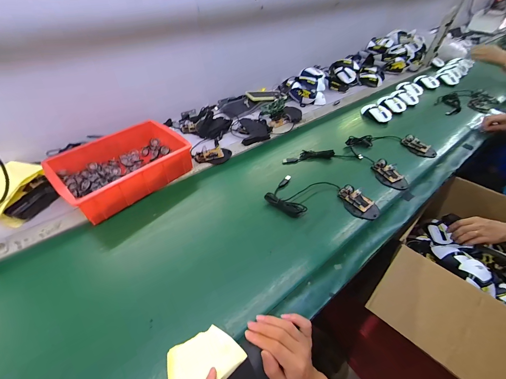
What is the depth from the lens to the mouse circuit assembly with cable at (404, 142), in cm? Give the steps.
Edges: (345, 141), (437, 154)
True size across the line of sight: about 29.0 cm
Size in pixels = sqrt((437 - 345)^2 + (154 - 141)^2) = 93 px
Focal length: about 240 px
Distance from the camera = focal length * true size / size in pixels = 240 * 29.0 / 93 = 74.8 cm
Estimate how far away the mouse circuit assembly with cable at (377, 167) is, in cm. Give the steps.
Edges: (284, 159), (408, 187)
True size across the line of sight: about 36.8 cm
Size in pixels = sqrt((408 - 284)^2 + (187 - 159)^2) = 127 px
Distance from the camera = focal length * true size / size in pixels = 240 * 36.8 / 127 = 69.5 cm
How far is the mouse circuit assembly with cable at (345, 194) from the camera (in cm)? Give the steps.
Edges: (265, 194), (379, 211)
True size across the line of sight: about 28.6 cm
Size in pixels = sqrt((379 - 265)^2 + (211 - 194)^2) = 115 px
Distance from the camera = focal length * true size / size in pixels = 240 * 28.6 / 115 = 59.7 cm
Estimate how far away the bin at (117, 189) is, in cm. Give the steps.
Edges: (62, 198), (179, 133)
True size across the line of sight: about 34.5 cm
Size in pixels = sqrt((179 - 62)^2 + (198 - 133)^2) = 134 px
Distance from the camera = focal length * true size / size in pixels = 240 * 34.5 / 134 = 61.8 cm
